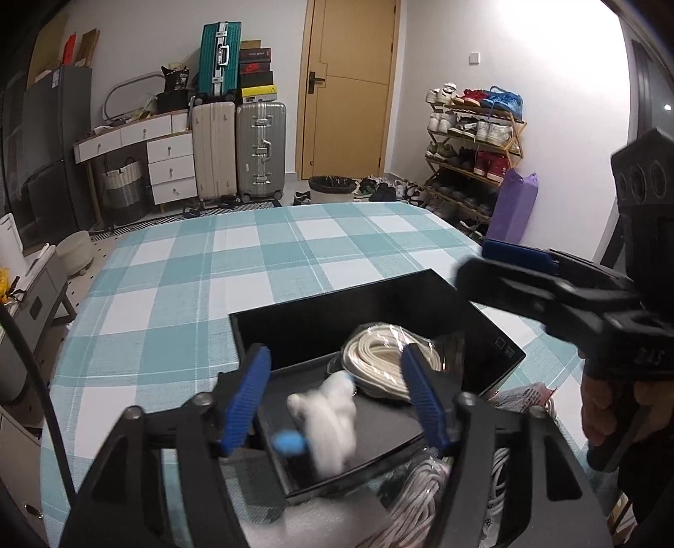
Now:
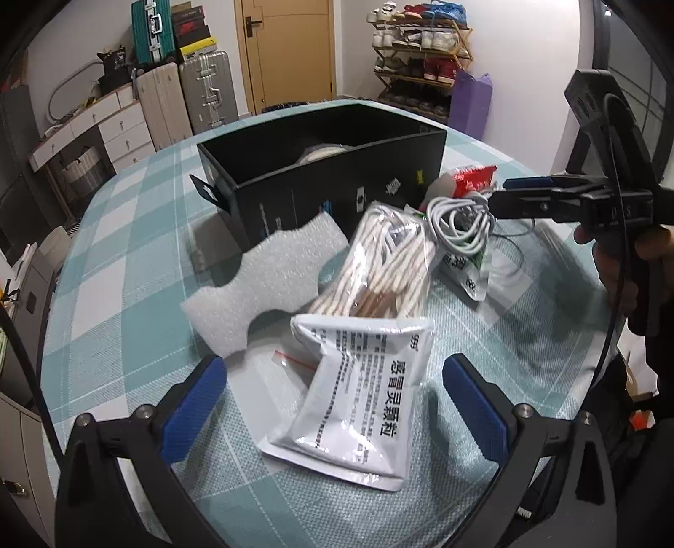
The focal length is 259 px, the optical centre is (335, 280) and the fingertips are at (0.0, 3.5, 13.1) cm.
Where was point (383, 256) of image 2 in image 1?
[420, 516]
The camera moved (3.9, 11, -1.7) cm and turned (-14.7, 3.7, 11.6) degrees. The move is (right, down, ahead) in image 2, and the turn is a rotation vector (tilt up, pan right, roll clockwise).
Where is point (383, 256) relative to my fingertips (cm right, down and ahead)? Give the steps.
Same point in image 1: (420, 516)
Lens distortion: too large to triangulate
Depth by eye ≈ 14.3 cm
Right of the camera = (x − centre x) × depth ÷ focal length = (383 − 335) × 14.3 ÷ 259 = 2.7 cm
Down from the camera = (y − centre y) × depth ÷ focal length = (256 − 280) × 14.3 ÷ 259 = -1.3 cm
Offset = (right, down, depth) − fingertips = (2.7, -1.3, 14.3) − (0.0, 3.5, 13.1) = (2.7, -4.8, 1.2) cm
Would closing now pinch that exact spot? no
